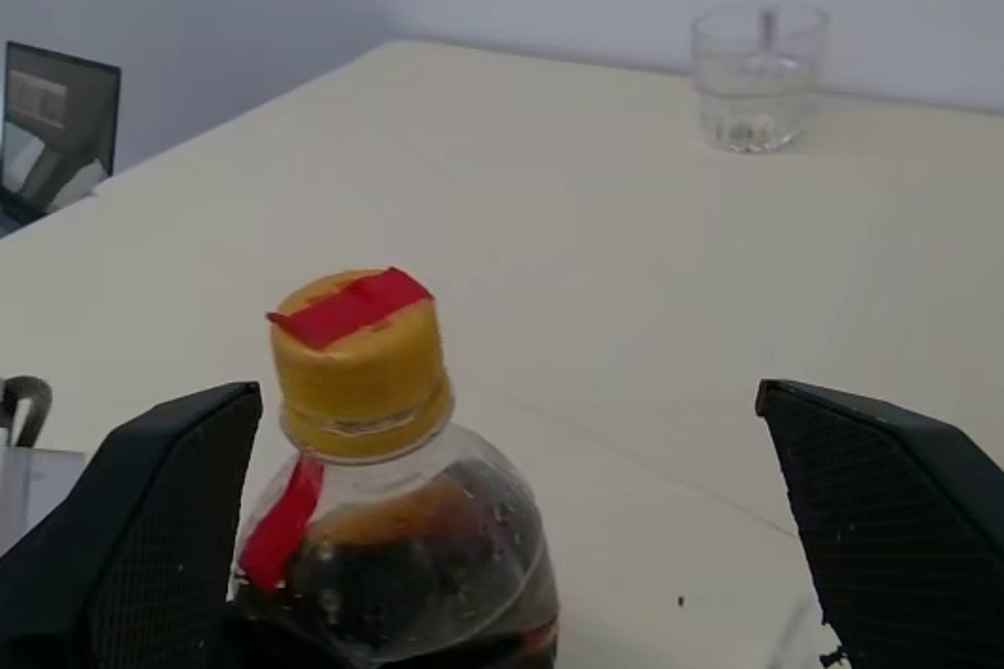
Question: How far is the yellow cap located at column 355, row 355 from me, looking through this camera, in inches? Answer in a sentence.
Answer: Looking through the camera, the yellow cap located at column 355, row 355 is about 4.4 inches away.

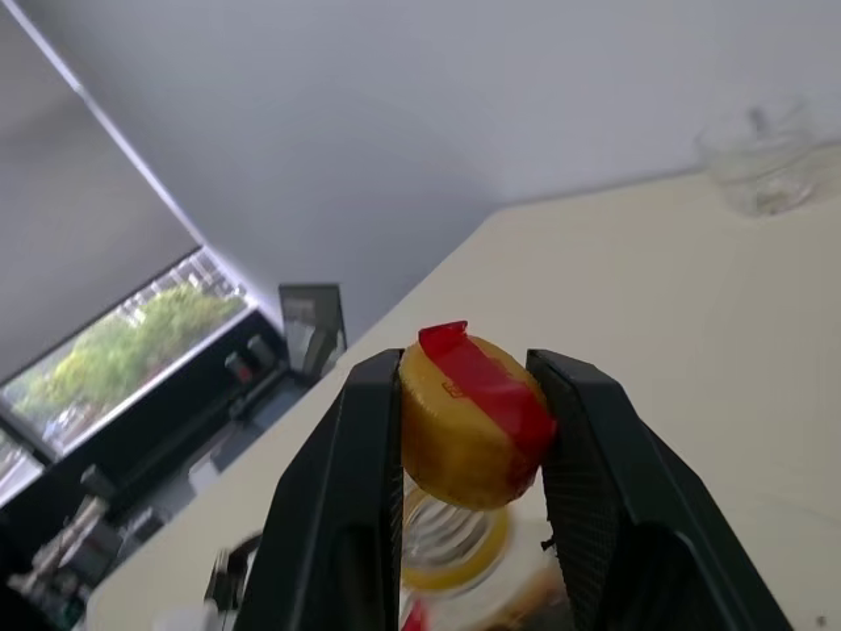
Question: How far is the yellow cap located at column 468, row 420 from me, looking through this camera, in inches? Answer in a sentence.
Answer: Looking through the camera, the yellow cap located at column 468, row 420 is about 3.0 inches away.

